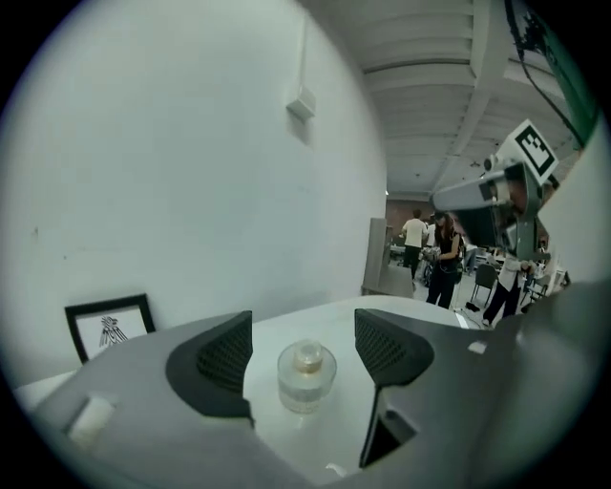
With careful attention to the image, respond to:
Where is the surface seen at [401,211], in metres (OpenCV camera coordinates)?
(3.940, -1.304, 5.221)

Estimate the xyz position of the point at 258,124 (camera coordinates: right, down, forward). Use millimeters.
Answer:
(-108, -271, 266)

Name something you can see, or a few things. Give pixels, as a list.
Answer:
- small bottle [306,375]

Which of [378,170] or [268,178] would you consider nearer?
[268,178]

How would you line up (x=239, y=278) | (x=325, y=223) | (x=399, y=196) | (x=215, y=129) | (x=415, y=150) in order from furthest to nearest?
(x=399, y=196) → (x=415, y=150) → (x=325, y=223) → (x=239, y=278) → (x=215, y=129)

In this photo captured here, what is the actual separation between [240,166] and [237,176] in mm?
22

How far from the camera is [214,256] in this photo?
0.246 meters

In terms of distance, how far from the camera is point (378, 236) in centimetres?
115.8

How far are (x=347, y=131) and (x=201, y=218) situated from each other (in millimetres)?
818

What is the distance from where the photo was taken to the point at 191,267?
21.3 cm

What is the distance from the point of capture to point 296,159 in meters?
0.382

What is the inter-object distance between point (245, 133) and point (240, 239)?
229 mm

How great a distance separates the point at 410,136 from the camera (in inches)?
72.13

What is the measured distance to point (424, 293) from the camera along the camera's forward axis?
2.379m

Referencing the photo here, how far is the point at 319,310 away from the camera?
1.165 feet

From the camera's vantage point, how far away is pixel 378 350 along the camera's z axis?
0.062 m

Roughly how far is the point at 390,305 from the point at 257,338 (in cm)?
38.2

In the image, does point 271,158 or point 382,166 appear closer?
point 271,158
